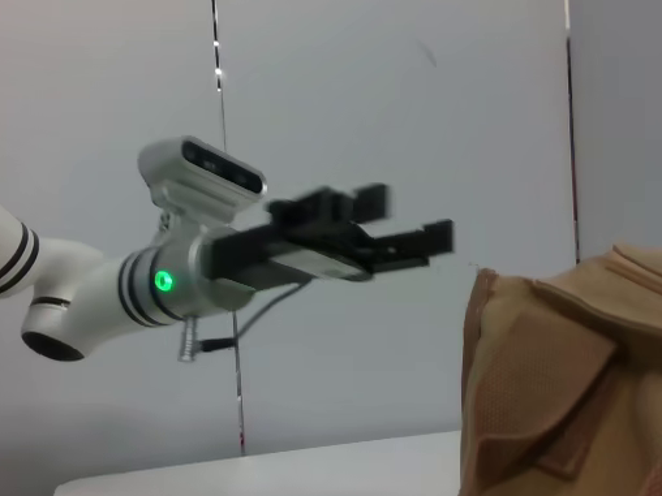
Does point 531,354 lie farther from the camera than point 553,134? Answer in JSON.
Answer: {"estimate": false}
please estimate depth for point 172,470
Use inches. Answer in JSON.
Answer: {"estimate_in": 31.7}
Say the depth of point 520,29. Use inches. Answer in JSON.
Answer: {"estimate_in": 35.7}
What's the length of the vector from point 172,470 to point 520,29 in inches? Answer in JSON.
Answer: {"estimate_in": 24.2}
From point 111,245, how far is point 409,162 in inches? Answer in JSON.
Answer: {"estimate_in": 13.3}
What is the depth value of point 409,162 in inches? Answer in JSON.
Answer: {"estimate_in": 34.8}
Please report the distance between the lens and point 111,245. Use inches. Answer in JSON.
Answer: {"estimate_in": 32.5}
How much distance separates the camera from point 171,443 in inches? Answer in JSON.
Answer: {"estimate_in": 32.8}
